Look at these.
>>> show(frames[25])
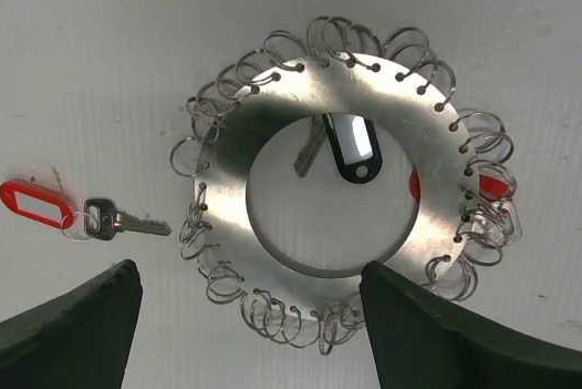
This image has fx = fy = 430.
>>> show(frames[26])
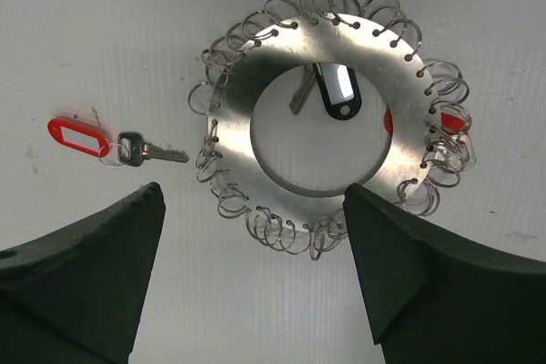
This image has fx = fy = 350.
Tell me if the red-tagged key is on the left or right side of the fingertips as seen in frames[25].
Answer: left
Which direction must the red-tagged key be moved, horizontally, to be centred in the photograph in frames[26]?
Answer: right
